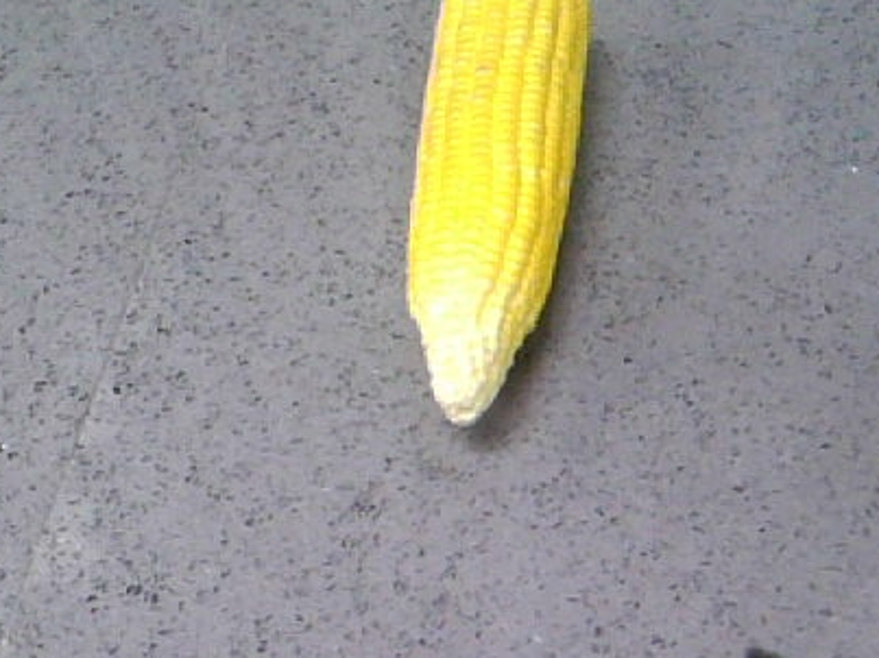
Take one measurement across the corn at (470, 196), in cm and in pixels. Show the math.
Physical size ~ 4.5 cm
Edges: (415, 189), (566, 209)
Size in the image = sqrt((566 - 415)**2 + (209 - 189)**2) = 152 px
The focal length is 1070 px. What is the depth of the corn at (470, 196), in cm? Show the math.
Depth = focal length * physical size / size in the image = 1070 * 4.5 / 152 = 31.7 cm
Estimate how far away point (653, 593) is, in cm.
28.3
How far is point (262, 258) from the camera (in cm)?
34.3
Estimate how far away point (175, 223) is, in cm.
35.0
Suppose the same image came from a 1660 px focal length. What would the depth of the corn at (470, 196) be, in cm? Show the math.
Depth = focal length * physical size / size in the image = 1660 * 4.5 / 152 = 49.1 cm
